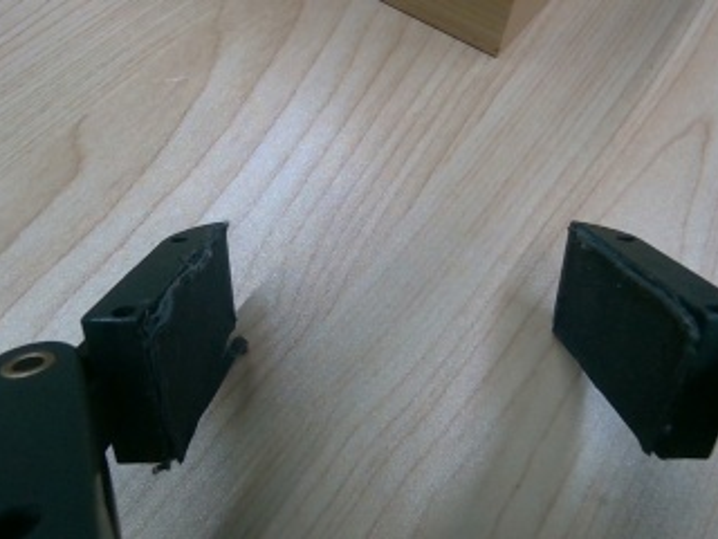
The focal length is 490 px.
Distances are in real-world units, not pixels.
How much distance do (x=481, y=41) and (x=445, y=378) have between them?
9.6cm

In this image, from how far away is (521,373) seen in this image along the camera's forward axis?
0.326 ft

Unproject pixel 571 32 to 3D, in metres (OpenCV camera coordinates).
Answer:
(0.063, -0.070, 0.143)

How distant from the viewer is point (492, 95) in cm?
13.2

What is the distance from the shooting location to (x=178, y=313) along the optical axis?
7.1 cm

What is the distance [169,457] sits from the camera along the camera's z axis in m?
0.065

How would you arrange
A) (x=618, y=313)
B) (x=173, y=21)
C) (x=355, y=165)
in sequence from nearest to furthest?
(x=618, y=313), (x=355, y=165), (x=173, y=21)

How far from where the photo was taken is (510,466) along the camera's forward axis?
9.2 centimetres

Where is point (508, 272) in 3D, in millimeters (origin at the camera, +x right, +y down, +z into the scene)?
(34, 1, 109)

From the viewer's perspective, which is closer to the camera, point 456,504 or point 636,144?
point 456,504

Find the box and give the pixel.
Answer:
(461, 19)

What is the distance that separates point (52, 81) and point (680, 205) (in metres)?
0.167

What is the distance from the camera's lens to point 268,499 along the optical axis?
3.52 inches

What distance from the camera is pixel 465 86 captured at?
13.3 cm

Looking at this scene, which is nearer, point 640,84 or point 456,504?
point 456,504

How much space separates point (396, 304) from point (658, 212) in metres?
0.068

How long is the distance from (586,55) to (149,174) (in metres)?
0.125

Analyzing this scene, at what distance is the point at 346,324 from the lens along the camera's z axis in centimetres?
10.4
